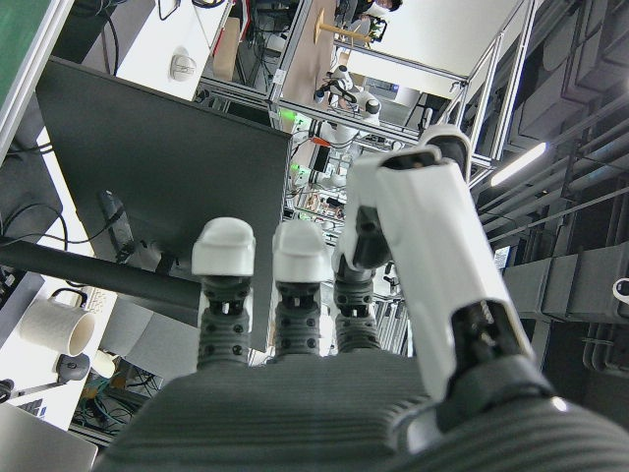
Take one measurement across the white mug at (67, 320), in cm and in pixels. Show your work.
True size ~ 12.4 cm
Edges: (30, 306), (92, 330)
Size in pixels = sqrt((92 - 30)**2 + (330 - 306)**2) = 66 px
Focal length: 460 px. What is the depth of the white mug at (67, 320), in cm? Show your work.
Distance = focal length * true size / size in pixels = 460 * 12.4 / 66 = 86.4 cm
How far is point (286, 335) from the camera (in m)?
0.199
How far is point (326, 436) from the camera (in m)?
0.114
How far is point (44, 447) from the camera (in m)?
0.740
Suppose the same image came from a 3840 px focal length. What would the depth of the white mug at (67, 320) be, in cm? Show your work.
Distance = focal length * true size / size in pixels = 3840 * 12.4 / 66 = 721.5 cm
